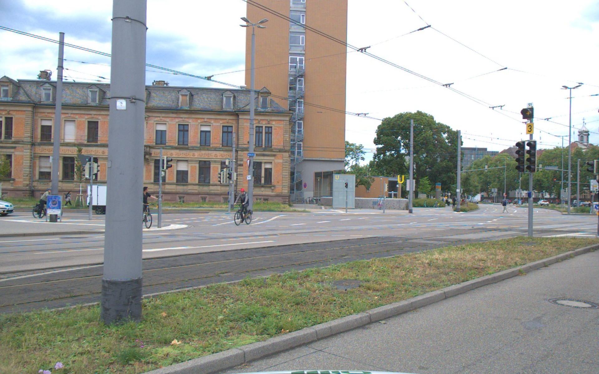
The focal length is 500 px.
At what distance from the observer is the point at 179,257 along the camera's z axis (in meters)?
11.2

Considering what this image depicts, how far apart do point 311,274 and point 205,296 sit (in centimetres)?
229

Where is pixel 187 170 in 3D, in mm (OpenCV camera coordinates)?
(-13940, -1545, 60248)

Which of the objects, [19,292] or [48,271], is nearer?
[19,292]

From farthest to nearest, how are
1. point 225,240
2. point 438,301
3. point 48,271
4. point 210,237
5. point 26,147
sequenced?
point 26,147
point 210,237
point 225,240
point 48,271
point 438,301

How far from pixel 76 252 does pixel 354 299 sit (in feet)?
28.2

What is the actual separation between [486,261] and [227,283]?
6.09m

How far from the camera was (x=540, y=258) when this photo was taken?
11592mm

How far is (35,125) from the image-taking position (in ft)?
192

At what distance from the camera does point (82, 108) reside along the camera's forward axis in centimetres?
5874

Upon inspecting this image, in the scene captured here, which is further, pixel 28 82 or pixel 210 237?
pixel 28 82

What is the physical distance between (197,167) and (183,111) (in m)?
6.56

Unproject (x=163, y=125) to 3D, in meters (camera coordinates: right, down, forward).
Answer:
(-16.86, -6.65, 60.19)

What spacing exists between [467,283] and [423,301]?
1.60 m

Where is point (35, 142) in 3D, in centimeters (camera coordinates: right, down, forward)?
(-3126, -462, 5846)

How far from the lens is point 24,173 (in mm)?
57992

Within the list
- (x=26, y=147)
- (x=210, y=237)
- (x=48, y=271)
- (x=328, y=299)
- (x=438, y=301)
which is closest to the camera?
(x=328, y=299)

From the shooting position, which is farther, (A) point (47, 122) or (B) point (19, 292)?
(A) point (47, 122)

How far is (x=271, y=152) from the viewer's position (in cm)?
6035

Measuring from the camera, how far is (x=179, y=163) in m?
60.3

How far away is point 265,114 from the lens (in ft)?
198

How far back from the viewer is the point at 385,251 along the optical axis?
44.9 feet

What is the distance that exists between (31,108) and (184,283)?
5856 centimetres
